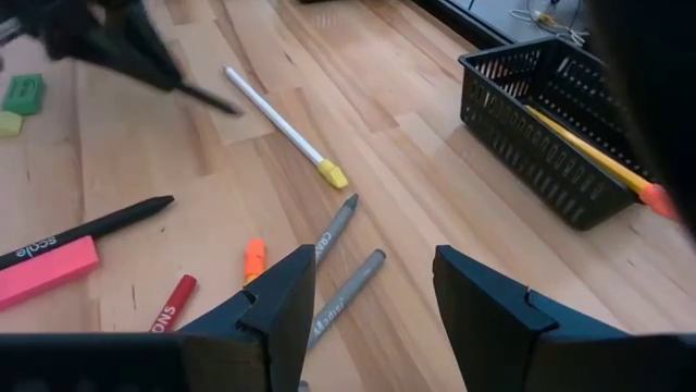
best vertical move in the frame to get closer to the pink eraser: down
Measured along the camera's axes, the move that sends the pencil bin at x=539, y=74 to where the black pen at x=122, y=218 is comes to 0.303 m left, 0.121 m down and 0.100 m back.
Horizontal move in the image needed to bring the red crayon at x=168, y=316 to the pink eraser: left.
